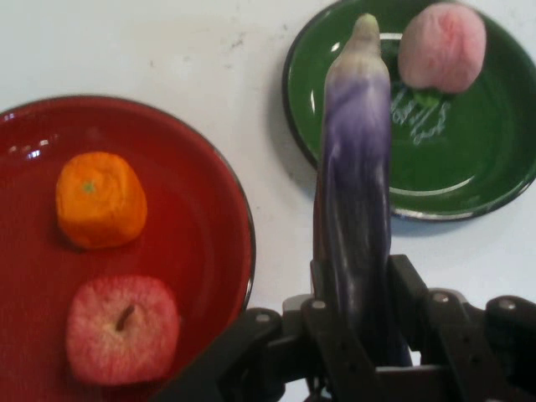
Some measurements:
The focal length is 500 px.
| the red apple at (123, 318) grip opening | 63 millimeters. |
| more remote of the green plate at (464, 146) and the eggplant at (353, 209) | The green plate. |
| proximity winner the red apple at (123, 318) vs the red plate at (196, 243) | The red apple. |
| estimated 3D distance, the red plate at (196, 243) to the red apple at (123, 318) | 92 millimeters. |
